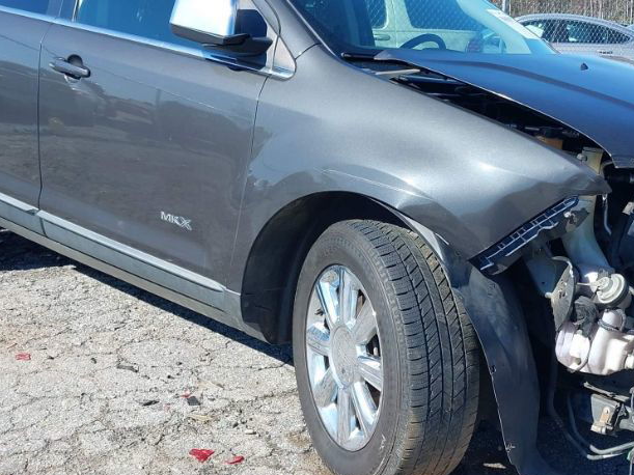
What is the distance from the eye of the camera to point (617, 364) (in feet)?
8.22

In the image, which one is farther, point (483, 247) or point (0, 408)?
point (0, 408)

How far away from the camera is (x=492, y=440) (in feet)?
11.4

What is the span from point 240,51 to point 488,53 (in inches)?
41.6

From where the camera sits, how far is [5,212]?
4.45 m

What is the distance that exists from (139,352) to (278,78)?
1.61 meters

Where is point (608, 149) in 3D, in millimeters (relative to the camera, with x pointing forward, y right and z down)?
(2516, 814, -244)

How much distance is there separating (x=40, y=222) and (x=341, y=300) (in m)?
1.84

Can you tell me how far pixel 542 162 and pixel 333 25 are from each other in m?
1.13

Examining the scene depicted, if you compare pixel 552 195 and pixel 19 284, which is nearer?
pixel 552 195

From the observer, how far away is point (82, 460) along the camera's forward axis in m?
3.24

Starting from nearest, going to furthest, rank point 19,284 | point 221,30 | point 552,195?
point 552,195, point 221,30, point 19,284

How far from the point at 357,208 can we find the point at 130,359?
5.06ft

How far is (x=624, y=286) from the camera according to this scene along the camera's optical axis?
2.51m

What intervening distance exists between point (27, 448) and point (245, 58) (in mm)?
1558

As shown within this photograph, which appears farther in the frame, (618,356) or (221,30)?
(221,30)

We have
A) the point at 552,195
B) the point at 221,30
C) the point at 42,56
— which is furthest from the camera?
the point at 42,56

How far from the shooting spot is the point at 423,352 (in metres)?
2.65

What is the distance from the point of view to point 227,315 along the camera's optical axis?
340cm

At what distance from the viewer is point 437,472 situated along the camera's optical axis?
281cm

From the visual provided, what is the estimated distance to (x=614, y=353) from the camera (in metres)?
2.50

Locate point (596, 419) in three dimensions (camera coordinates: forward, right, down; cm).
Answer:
(269, 82, 54)

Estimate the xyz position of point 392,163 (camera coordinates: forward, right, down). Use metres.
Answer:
(2.75, 0.23, -0.22)
